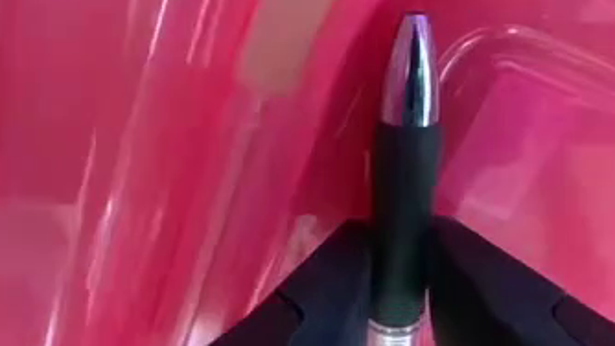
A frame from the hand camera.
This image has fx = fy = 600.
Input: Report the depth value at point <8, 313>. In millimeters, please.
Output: Its depth is about 119 mm.
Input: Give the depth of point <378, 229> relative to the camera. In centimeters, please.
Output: It's 9.0 cm away.
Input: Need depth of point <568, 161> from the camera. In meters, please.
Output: It's roughly 0.100 m from the lens.
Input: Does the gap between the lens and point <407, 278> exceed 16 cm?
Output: no
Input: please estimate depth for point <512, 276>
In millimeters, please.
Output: Depth: 78 mm.
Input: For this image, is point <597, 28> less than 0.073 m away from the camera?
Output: no
